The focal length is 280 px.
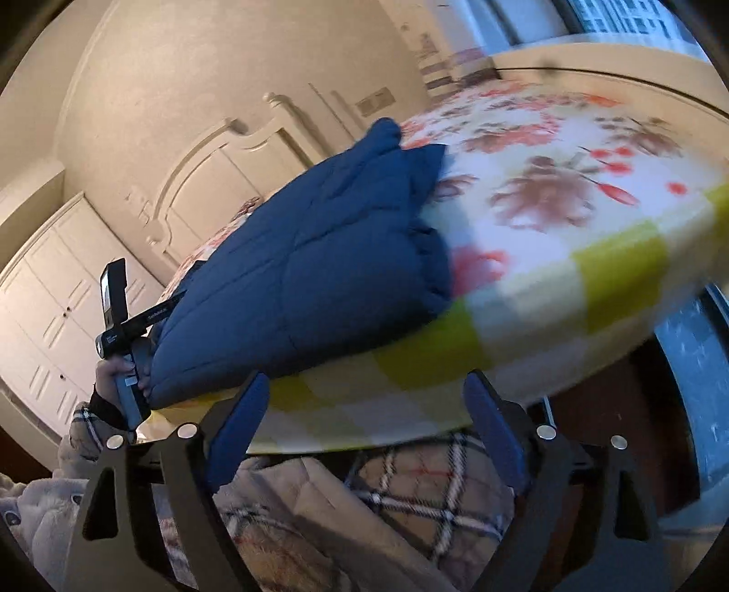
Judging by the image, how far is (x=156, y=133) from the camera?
117.0 centimetres

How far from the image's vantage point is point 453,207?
0.189 meters

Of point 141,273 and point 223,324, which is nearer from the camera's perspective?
point 223,324

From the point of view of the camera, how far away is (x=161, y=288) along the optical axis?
2106 millimetres

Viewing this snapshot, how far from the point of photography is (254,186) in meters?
1.428

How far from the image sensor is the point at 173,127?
1.156 meters

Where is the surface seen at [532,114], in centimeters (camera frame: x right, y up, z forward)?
(19.5, 21.9, 23.3)

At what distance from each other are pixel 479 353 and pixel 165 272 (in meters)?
2.650

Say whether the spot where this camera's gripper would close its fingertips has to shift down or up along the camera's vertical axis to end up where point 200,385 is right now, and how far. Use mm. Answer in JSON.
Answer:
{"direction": "down", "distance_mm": 28}

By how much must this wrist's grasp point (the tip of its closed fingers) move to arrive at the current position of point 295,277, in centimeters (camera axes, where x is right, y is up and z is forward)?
(-4.1, 5.0, 2.6)

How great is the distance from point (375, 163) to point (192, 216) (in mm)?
1871

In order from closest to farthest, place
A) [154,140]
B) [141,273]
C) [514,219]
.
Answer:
1. [514,219]
2. [154,140]
3. [141,273]

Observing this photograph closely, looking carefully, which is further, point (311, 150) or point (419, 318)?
point (311, 150)

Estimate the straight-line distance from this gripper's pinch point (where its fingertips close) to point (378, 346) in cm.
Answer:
1.6

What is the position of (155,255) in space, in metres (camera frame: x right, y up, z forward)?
(-1.801, 0.389, 1.877)

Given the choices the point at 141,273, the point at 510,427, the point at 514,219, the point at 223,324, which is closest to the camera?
the point at 510,427

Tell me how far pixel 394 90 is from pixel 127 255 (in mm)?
2467

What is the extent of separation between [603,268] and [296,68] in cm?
147.6

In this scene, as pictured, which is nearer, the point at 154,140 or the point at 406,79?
the point at 406,79

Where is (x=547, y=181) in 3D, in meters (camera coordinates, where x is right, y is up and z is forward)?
(0.121, 0.080, 0.146)

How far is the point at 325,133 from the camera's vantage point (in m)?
1.226

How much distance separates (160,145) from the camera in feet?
4.039

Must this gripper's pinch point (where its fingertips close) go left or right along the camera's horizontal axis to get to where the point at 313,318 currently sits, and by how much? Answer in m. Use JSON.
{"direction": "left", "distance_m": 0.027}

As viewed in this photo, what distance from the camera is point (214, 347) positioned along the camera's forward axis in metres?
0.173

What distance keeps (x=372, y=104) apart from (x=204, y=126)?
958mm

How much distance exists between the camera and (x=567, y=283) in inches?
4.01

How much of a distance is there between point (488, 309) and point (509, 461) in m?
0.072
